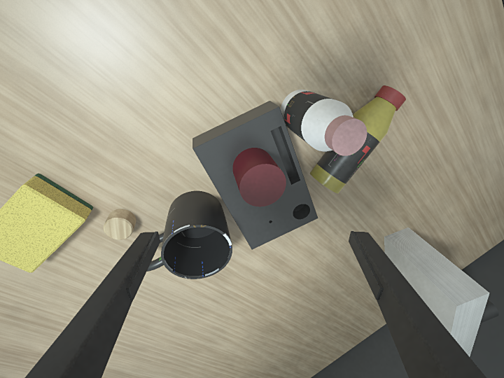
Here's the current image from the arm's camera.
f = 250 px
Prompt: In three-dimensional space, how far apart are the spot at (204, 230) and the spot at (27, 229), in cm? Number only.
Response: 18.4

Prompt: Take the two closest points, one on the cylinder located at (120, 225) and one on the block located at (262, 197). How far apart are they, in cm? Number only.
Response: 10.9

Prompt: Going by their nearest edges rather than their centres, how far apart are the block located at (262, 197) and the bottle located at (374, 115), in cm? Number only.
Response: 1.2

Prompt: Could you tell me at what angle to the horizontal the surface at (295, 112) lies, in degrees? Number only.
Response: 90

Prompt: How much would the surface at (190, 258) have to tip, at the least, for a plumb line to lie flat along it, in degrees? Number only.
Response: 1

